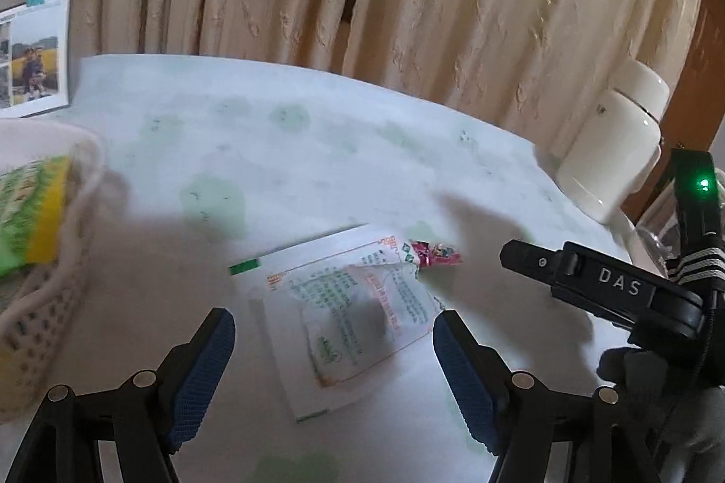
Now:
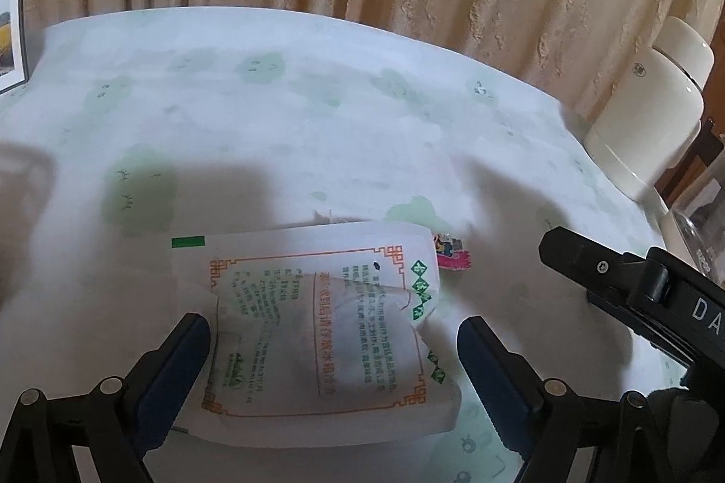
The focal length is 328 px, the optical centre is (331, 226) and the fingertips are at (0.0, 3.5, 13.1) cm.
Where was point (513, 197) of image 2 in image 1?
[491, 223]
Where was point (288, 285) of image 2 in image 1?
[329, 283]
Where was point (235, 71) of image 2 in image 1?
[268, 119]
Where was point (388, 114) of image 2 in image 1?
[393, 159]
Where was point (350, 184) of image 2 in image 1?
[372, 212]
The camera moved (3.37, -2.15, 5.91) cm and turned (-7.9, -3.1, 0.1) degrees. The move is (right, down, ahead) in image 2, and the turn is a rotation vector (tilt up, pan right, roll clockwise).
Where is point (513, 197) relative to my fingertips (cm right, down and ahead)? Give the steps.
Same point in image 1: (491, 223)
Lens distortion: too large to triangulate
Depth ≈ 21.2 cm
Right of the camera ≈ 13.2 cm
Down from the camera ≈ -2.1 cm
Offset = (right, down, depth) − fingertips = (13.2, -2.1, 21.2) − (0.0, 3.5, 13.1) = (13.2, -5.6, 8.1) cm
Is that point where the fingertips would close? no
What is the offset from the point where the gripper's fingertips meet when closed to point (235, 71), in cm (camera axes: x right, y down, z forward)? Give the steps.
Same point in image 1: (268, 119)
Lens distortion: too large to triangulate
Depth ≈ 24.6 cm
Right of the camera ≈ -8.1 cm
Down from the camera ≈ -13.0 cm
Offset = (right, down, depth) − fingertips = (-8.1, -13.0, 24.6) − (0.0, 3.5, 13.1) = (-8.1, -16.5, 11.5) cm
Is that point where the fingertips would close? no
